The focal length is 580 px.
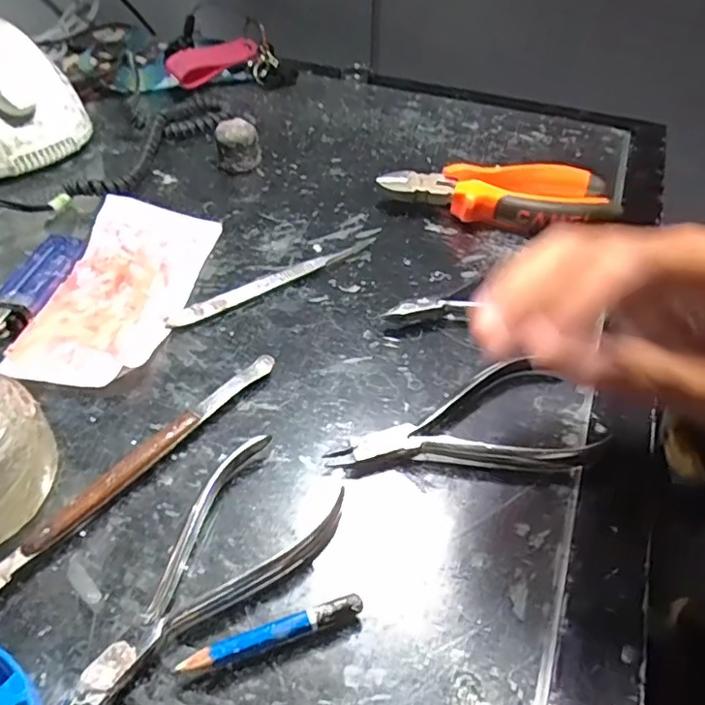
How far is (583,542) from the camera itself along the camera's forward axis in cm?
23.3

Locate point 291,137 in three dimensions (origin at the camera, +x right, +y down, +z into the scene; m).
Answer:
(-0.049, -0.175, 0.467)

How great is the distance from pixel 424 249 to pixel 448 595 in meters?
0.215

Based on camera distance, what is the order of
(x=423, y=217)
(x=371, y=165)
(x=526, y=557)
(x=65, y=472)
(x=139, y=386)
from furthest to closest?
(x=371, y=165) → (x=423, y=217) → (x=139, y=386) → (x=65, y=472) → (x=526, y=557)

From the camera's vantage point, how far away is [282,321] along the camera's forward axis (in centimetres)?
31.8

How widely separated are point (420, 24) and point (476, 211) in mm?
674

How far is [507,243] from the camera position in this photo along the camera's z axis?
1.225ft

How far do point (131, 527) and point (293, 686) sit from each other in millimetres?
90

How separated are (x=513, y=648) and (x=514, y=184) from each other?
291mm

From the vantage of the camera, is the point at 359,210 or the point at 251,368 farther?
the point at 359,210

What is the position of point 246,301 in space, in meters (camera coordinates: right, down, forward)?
(-0.060, -0.029, 0.325)

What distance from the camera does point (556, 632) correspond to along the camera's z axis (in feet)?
0.686

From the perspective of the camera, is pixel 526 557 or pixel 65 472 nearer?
pixel 526 557

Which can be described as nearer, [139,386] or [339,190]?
[139,386]

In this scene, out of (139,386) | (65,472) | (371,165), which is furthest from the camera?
(371,165)

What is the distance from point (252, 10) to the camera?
0.760 m

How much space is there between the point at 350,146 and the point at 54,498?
33.9cm

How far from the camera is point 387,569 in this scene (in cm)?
22.4

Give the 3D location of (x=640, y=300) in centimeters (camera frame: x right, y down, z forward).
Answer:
(10.6, -1.9, 21.1)

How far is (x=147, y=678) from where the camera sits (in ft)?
0.642

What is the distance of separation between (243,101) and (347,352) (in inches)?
12.70

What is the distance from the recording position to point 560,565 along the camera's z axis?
22.7 cm

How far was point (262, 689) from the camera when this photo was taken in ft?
0.642
